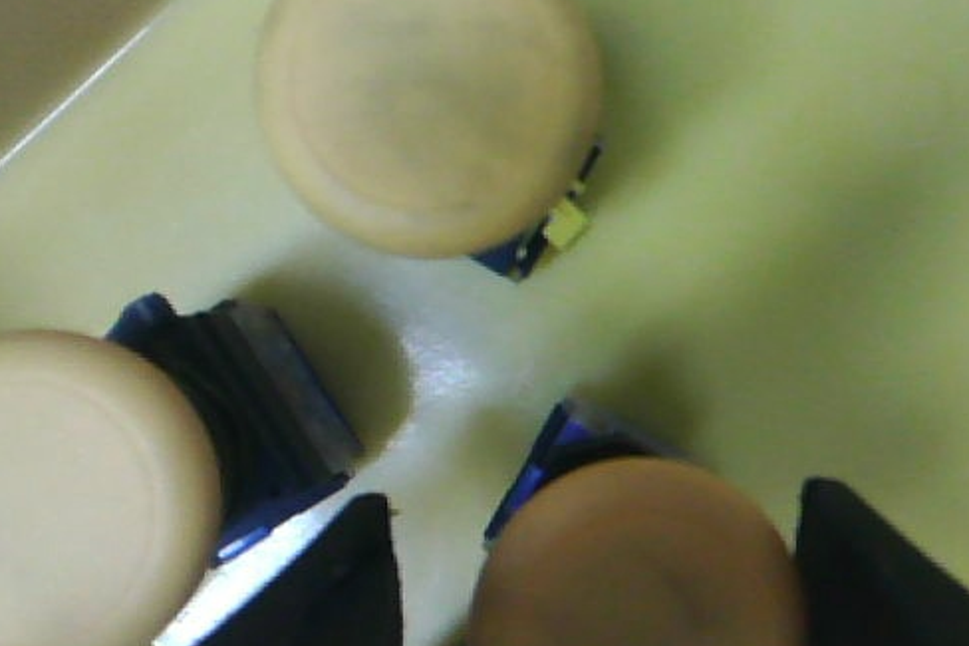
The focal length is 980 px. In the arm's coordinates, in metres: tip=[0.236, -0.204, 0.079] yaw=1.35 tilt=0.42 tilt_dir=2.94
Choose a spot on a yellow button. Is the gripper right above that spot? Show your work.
Yellow button: at (431, 64)
Spot straight below the gripper: (616, 563)
Offset right in the image ≈ -0.019 m
Offset up in the image ≈ 0.058 m
Image right, in the arm's axes = (cos(yaw), sin(yaw)) = (cos(1.35), sin(1.35)) = (0.219, 0.976)
Image up, in the arm's axes = (-sin(yaw), cos(yaw)) = (-0.976, 0.219)
Move = offset right × image right + offset up × image up = -0.019 × (0.219, 0.976) + 0.058 × (-0.976, 0.219) = (-0.061, -0.006) m
Target = tip + move = (0.236, -0.204) + (-0.061, -0.006) = (0.175, -0.210) m
Length of the move = √((-0.061)² + (-0.006)²) = 0.061 m
Lined up (within 0.02 m)? 0.061 ≥ 0.02, so no
